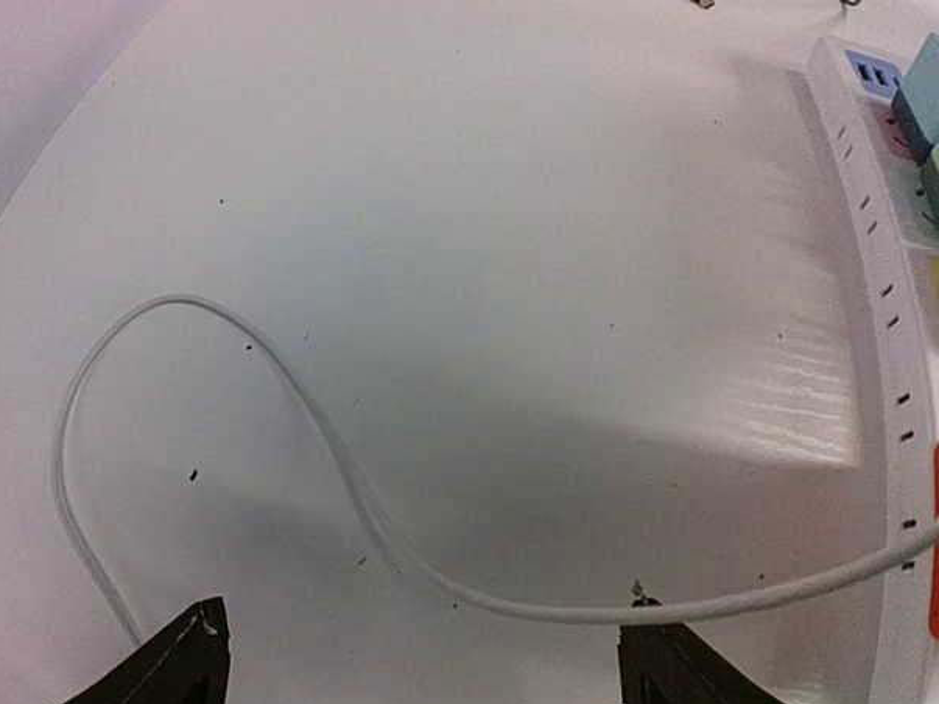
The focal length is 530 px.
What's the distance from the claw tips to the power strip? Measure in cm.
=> I estimate 23.2 centimetres.
